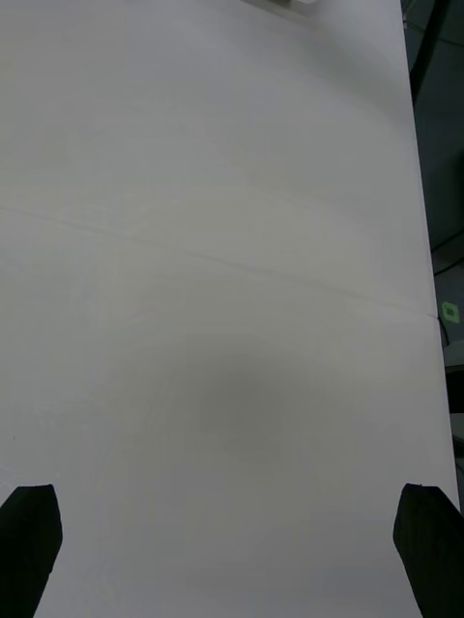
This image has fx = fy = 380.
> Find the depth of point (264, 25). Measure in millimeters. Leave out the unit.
546
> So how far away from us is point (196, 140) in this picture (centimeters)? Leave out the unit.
42.9
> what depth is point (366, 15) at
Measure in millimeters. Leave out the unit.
638
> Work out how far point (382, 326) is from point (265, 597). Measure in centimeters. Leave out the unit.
27.2
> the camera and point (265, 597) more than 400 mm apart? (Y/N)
N
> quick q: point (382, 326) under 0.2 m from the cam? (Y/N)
N
